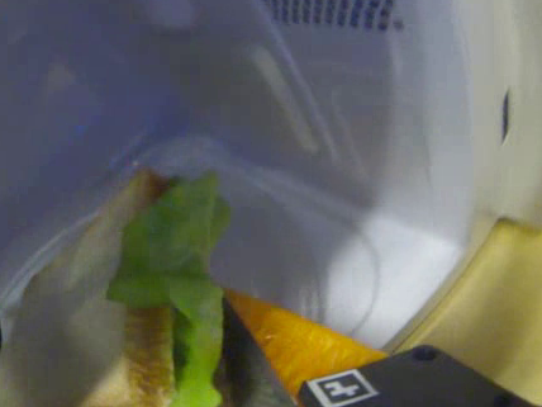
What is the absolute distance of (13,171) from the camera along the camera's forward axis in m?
0.24

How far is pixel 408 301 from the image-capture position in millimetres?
179

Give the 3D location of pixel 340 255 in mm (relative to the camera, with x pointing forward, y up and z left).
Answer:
(199, -29, -36)

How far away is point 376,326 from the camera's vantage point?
0.18 meters

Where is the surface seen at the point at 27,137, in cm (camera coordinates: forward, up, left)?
(23.6, 4.8, 16.5)

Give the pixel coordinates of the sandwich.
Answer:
(120, 344)

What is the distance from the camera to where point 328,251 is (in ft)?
0.66

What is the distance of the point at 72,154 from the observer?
0.868ft

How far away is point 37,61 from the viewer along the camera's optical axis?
218mm

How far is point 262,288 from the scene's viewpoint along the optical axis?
0.20 m

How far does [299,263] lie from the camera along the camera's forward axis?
0.664ft

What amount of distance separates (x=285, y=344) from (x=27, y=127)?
237mm

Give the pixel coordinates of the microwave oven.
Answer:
[63,39]
